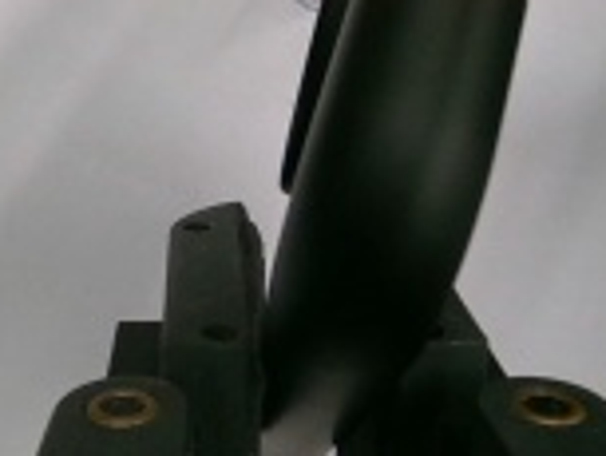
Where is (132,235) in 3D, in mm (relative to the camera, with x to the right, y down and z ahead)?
(-50, 3, 247)

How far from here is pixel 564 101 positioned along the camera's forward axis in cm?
32.0

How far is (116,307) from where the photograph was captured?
0.238 meters

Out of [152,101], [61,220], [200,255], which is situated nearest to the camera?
[200,255]

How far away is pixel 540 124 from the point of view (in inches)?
12.30

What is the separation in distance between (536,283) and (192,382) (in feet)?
0.737

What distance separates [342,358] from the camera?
79mm

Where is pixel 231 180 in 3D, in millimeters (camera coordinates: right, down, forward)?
(-22, -14, 264)

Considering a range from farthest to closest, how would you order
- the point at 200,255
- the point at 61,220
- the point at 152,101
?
1. the point at 152,101
2. the point at 61,220
3. the point at 200,255

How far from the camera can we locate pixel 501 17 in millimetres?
68

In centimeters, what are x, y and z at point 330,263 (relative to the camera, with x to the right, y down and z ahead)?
(0.2, 0.3, 7.4)

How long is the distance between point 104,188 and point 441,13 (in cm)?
19.4

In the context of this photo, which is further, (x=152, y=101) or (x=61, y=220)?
(x=152, y=101)

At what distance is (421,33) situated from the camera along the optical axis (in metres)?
0.068

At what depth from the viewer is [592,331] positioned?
0.947 ft

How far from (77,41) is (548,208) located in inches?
6.49

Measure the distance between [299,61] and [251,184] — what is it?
49 millimetres

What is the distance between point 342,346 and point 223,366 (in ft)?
0.039

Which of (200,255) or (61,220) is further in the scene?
(61,220)

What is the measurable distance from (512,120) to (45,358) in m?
0.179

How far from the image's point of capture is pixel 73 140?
0.251 metres

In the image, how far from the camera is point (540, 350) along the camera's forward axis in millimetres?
279
